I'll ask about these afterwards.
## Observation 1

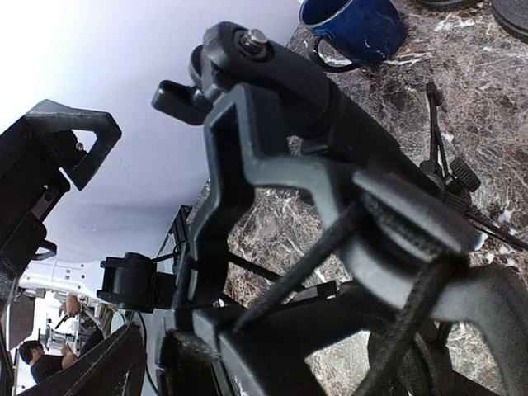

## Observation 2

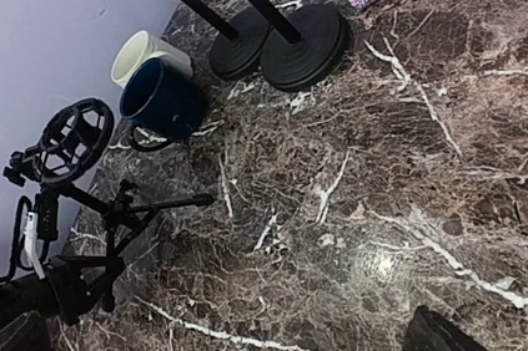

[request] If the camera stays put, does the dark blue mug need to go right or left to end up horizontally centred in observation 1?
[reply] Left
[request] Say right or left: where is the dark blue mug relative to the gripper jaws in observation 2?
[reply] Left
